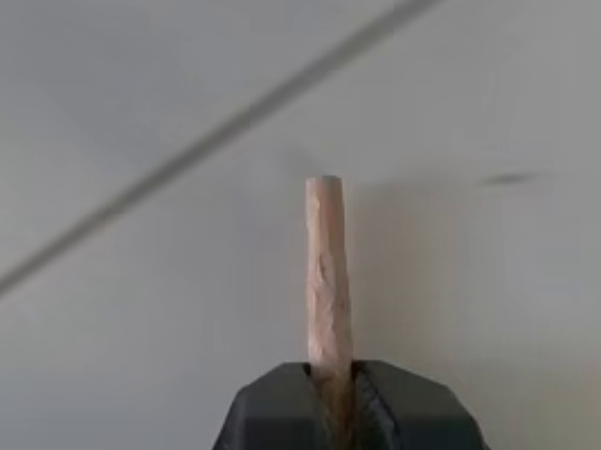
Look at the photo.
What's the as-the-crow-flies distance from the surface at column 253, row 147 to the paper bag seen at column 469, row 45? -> Not found.
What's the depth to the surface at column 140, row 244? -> Roughly 119 millimetres.
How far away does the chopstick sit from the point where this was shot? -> Roughly 108 millimetres.
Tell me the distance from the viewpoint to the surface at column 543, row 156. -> Roughly 115 millimetres.
